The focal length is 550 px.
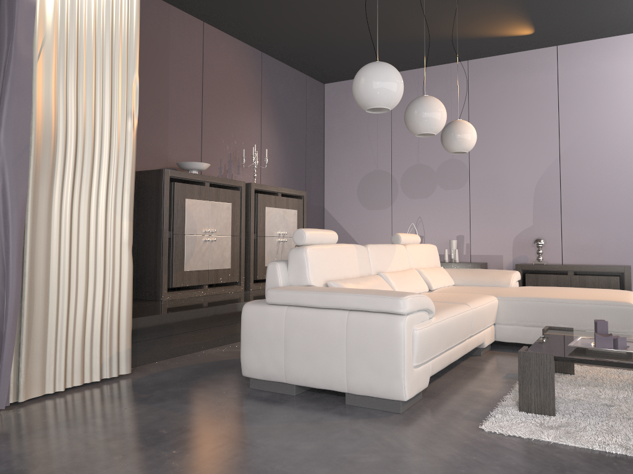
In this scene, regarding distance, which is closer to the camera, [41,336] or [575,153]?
[41,336]

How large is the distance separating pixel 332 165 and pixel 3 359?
218 inches

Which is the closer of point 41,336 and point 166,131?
point 41,336

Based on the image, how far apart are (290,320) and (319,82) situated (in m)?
5.34

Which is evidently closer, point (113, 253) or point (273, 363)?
point (273, 363)

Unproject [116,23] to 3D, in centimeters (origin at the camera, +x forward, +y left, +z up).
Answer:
(315, 115, 108)

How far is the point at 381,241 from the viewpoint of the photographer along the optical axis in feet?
23.3

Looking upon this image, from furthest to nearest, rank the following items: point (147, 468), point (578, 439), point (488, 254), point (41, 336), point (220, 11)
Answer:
point (488, 254) → point (220, 11) → point (41, 336) → point (578, 439) → point (147, 468)

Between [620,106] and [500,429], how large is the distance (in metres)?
4.78

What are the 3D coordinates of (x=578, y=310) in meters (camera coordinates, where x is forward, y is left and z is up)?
(3.72, -1.78, -0.68)

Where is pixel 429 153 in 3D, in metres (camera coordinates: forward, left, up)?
(6.83, -1.42, 0.70)

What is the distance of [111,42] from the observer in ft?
10.2

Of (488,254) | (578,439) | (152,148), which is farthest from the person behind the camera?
(488,254)

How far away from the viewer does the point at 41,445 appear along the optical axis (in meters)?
2.07

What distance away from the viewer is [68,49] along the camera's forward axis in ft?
9.45

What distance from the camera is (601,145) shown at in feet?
19.3

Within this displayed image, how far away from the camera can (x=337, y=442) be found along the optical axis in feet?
6.91

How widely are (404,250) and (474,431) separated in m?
2.15

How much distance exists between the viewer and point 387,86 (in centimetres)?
313

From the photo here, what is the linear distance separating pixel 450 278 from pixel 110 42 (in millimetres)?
3217

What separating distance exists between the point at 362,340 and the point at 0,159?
5.95 ft

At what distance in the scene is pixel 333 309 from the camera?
2.67 metres

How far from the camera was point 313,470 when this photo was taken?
1848 millimetres
